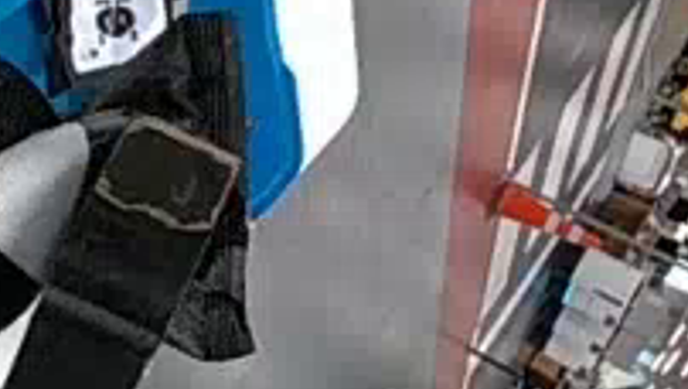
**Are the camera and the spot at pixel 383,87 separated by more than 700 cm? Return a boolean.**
False

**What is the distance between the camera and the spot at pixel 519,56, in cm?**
Around 410.2 cm.

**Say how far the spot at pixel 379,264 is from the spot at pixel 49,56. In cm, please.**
330.9 cm or so.

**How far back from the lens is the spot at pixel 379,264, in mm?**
The spot at pixel 379,264 sits about 3714 mm away.

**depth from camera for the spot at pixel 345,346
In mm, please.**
Roughly 3811 mm from the viewpoint.

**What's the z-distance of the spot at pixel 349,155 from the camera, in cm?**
283.4 cm or so.

